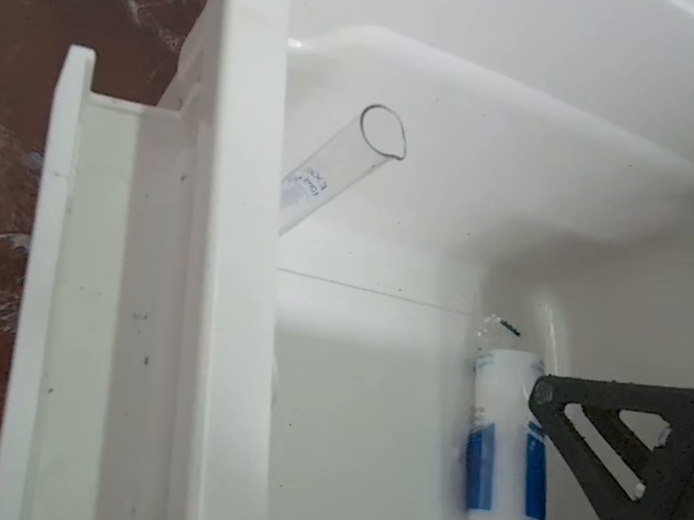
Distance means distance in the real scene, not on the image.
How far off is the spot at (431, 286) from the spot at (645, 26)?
around 16.9cm
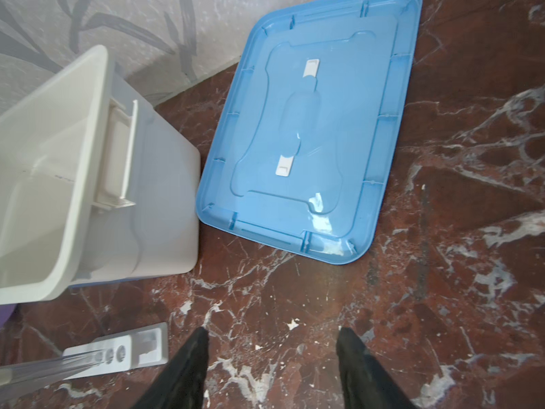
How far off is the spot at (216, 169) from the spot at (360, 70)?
around 23.3cm
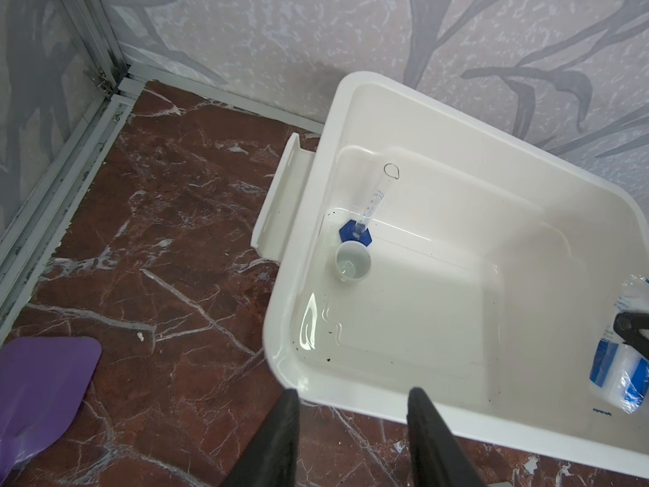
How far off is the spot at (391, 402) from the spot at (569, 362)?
around 25.8cm
